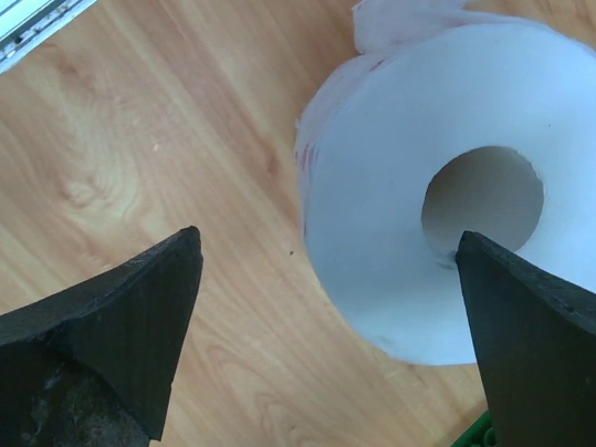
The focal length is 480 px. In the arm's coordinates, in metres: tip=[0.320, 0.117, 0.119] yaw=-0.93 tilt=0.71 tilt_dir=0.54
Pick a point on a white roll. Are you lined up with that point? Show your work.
White roll: pixel (470, 128)
Spot straight below the gripper: (329, 241)
Offset right in the picture ~ 0.040 m
Offset up in the picture ~ 0.035 m
Picture right, in the arm's axes = (cos(yaw), sin(yaw)) = (cos(-0.93), sin(-0.93)) = (0.598, -0.802)
Picture up, in the arm's axes = (-sin(yaw), cos(yaw)) = (0.802, 0.598)
Move = offset right * picture right + offset up * picture up = 0.040 * (0.598, -0.802) + 0.035 * (0.802, 0.598) = (0.052, -0.011) m
New position = tip + move = (0.320, 0.117) + (0.052, -0.011) = (0.372, 0.106) m
Length of the move = sqrt(0.052**2 + (-0.011)**2) = 0.053 m
Lined up (within 0.02 m)? 0.053 >= 0.02, so no
